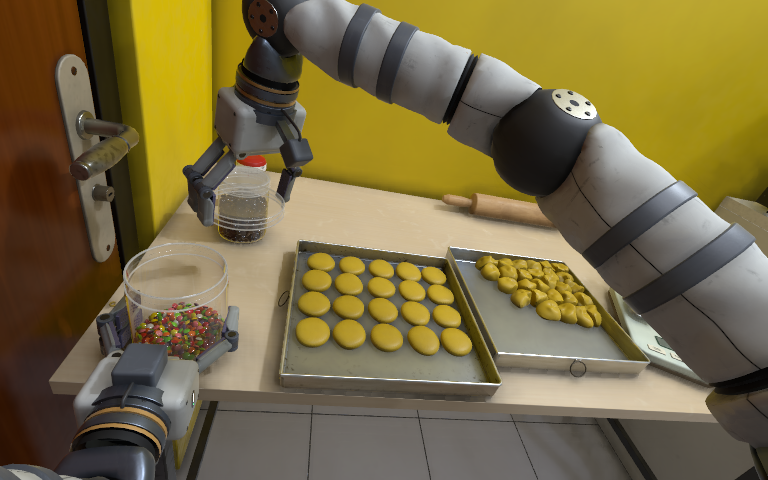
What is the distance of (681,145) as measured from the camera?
1009 millimetres

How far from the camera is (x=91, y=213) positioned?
472 mm

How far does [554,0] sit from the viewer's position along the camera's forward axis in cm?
79.2

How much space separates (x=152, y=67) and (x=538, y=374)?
0.70 metres

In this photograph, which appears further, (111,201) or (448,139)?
(448,139)

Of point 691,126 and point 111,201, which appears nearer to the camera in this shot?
point 111,201

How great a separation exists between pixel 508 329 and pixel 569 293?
17.6 cm

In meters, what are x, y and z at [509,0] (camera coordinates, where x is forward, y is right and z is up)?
(0.783, 0.262, 0.499)

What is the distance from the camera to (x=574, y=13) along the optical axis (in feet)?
2.65

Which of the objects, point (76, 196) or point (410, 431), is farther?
point (410, 431)

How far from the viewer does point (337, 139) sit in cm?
90.4

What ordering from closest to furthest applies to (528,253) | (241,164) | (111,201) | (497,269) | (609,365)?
(111,201)
(609,365)
(497,269)
(241,164)
(528,253)

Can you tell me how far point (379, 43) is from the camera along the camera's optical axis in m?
0.32

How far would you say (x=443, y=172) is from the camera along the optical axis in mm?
980

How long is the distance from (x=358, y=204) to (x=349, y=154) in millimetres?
141

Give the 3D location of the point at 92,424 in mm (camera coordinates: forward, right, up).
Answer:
(283, -220, -139)

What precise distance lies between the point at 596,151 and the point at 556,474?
1.34 metres

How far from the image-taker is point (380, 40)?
0.32m

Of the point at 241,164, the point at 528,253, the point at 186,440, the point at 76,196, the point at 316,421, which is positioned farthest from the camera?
the point at 316,421

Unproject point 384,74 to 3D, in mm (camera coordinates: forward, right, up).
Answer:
(325, 0, 143)

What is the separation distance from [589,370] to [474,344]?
0.18m

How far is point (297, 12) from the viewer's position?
320 mm

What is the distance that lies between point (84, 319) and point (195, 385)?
0.871 ft
